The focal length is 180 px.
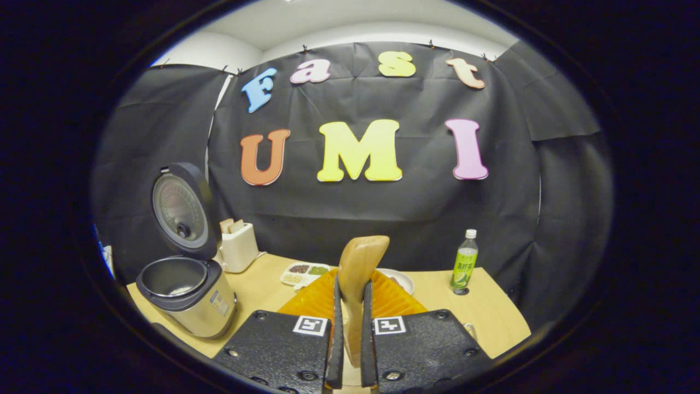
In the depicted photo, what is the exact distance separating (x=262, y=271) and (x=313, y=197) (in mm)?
418

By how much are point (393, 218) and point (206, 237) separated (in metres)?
0.652

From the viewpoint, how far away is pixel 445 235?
0.659 meters

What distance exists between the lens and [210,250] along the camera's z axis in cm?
26.8

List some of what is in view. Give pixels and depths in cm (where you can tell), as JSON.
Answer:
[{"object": "rice cooker", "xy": [186, 298]}, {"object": "wooden spoon", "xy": [358, 263], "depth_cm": 10.7}, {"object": "plate", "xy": [403, 280], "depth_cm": 50.6}, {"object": "green bottle", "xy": [464, 266], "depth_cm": 39.5}, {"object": "white toaster", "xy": [238, 246], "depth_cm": 52.5}]

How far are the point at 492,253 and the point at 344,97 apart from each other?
44.40 inches

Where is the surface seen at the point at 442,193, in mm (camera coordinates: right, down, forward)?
(377, -34, 651)

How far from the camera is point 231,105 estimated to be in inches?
29.52

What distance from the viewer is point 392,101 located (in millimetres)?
684

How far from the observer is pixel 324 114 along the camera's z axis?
0.730 metres

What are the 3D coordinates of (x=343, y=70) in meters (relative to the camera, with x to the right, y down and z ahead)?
(-0.042, -0.798, 0.690)

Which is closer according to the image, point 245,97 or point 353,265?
point 353,265

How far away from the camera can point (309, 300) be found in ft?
0.285

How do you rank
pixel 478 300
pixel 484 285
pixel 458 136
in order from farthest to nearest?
1. pixel 458 136
2. pixel 484 285
3. pixel 478 300

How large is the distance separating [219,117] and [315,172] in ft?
2.764

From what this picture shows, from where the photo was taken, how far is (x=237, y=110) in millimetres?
757

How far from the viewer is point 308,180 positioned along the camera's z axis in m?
0.751

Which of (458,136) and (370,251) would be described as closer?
(370,251)
